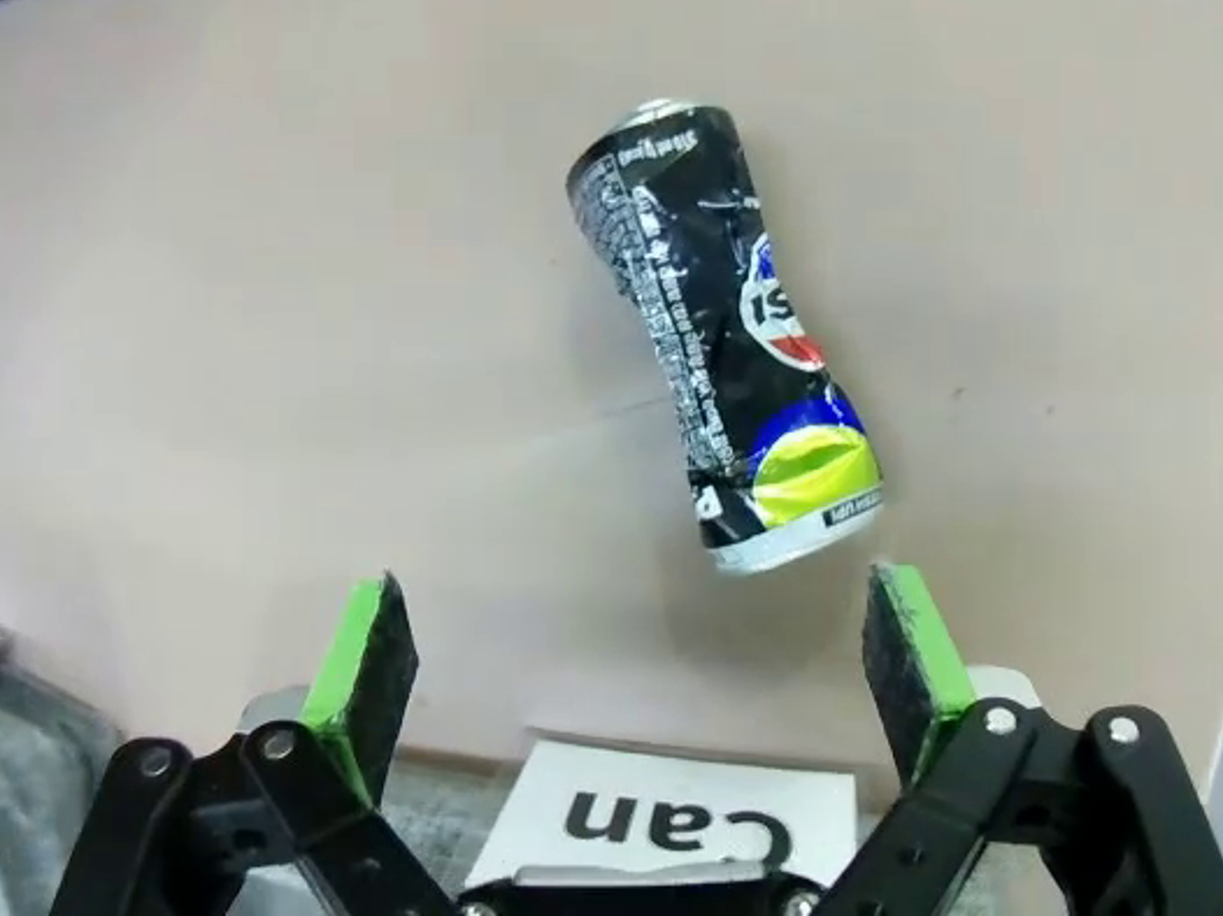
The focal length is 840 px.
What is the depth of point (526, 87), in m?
0.294
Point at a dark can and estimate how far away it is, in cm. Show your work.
Pixel: (782, 463)
Opposite edges: (636, 110), (809, 551)
Span in pixels = √((809 − 636)² + (551 − 110)²) = 474 px
True span ≈ 13.1 cm
Distance from the camera = focal length × true span ÷ span in pixels = 840 × 13.1 ÷ 474 = 23.2 cm
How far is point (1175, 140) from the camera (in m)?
0.247
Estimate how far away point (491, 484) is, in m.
0.286
